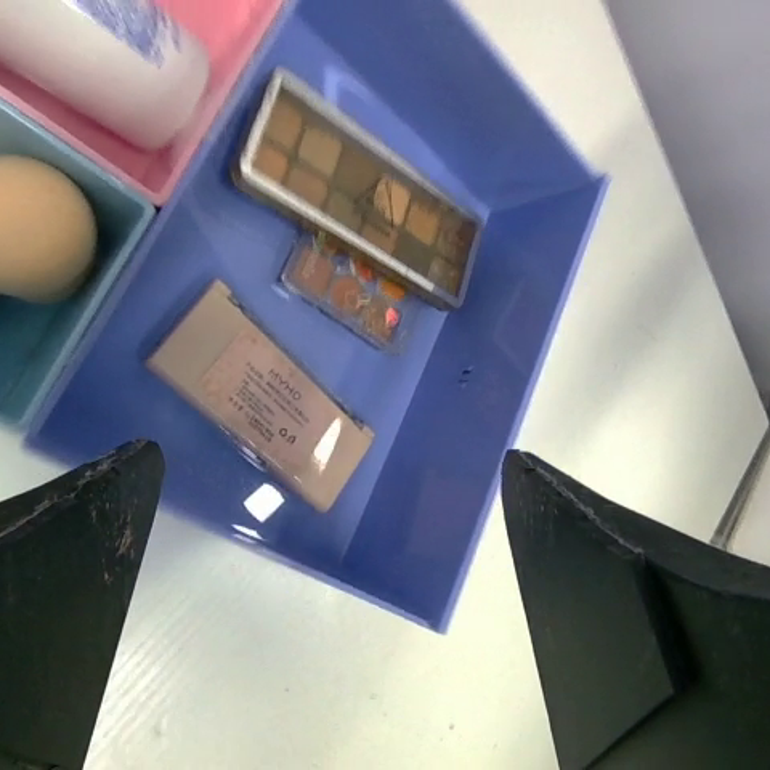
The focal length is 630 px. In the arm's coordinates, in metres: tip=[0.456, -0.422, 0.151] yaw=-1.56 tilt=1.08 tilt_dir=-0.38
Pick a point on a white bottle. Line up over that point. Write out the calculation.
White bottle: pixel (116, 60)
Going straight down, the gripper lands at: (160, 449)
Gap right in the image ≈ -0.036 m
Gap up in the image ≈ 0.121 m
Image right, in the arm's axes = (cos(yaw), sin(yaw)) = (cos(-1.56), sin(-1.56)) = (0.011, -1.000)
Image up, in the arm's axes = (-sin(yaw), cos(yaw)) = (1.000, 0.011)
Move = gap right × image right + gap up × image up = -0.036 × (0.011, -1.000) + 0.121 × (1.000, 0.011) = (0.121, 0.037) m
Target = tip + move = (0.456, -0.422) + (0.121, 0.037) = (0.577, -0.385) m
Distance to move = √(0.121² + 0.037²) = 0.127 m
Lined up to begin with (within 0.02 m)? 0.127 ≥ 0.02, so no
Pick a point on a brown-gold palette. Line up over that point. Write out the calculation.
Brown-gold palette: pixel (308, 159)
Going straight down, the gripper lands at: (160, 449)
Gap right in the image ≈ 0.050 m
Gap up in the image ≈ 0.122 m
Image right, in the arm's axes = (cos(yaw), sin(yaw)) = (cos(-1.56), sin(-1.56)) = (0.011, -1.000)
Image up, in the arm's axes = (-sin(yaw), cos(yaw)) = (1.000, 0.011)
Move = gap right × image right + gap up × image up = 0.050 × (0.011, -1.000) + 0.122 × (1.000, 0.011) = (0.123, -0.049) m
Target = tip + move = (0.456, -0.422) + (0.123, -0.049) = (0.579, -0.471) m
Distance to move = √(0.123² + (-0.049)²) = 0.132 m
Lined up to begin with (within 0.02 m)? 0.132 ≥ 0.02, so no
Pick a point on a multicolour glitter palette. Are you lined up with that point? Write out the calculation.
Multicolour glitter palette: pixel (340, 284)
Going straight down, the gripper lands at: (160, 449)
Gap right in the image ≈ 0.076 m
Gap up in the image ≈ 0.074 m
Image right, in the arm's axes = (cos(yaw), sin(yaw)) = (cos(-1.56), sin(-1.56)) = (0.011, -1.000)
Image up, in the arm's axes = (-sin(yaw), cos(yaw)) = (1.000, 0.011)
Move = gap right × image right + gap up × image up = 0.076 × (0.011, -1.000) + 0.074 × (1.000, 0.011) = (0.075, -0.075) m
Target = tip + move = (0.456, -0.422) + (0.075, -0.075) = (0.531, -0.497) m
Distance to move = √(0.075² + (-0.075)²) = 0.106 m
Lined up (within 0.02 m)? 0.106 ≥ 0.02, so no
